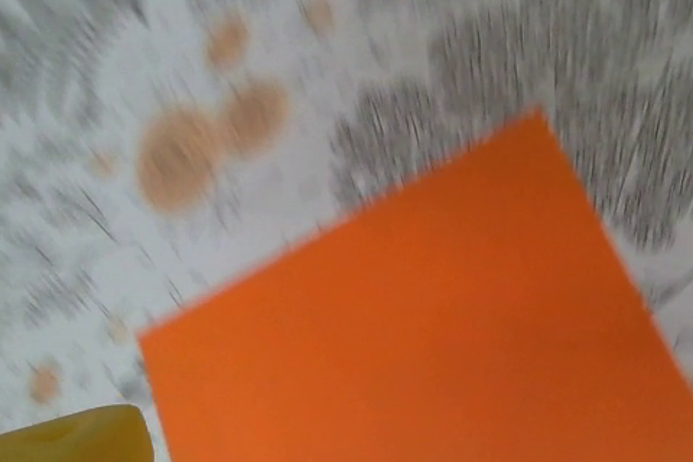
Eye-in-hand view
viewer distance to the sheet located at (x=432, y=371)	192 mm
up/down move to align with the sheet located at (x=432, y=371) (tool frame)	59 mm down
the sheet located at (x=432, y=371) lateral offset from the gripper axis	3 mm right
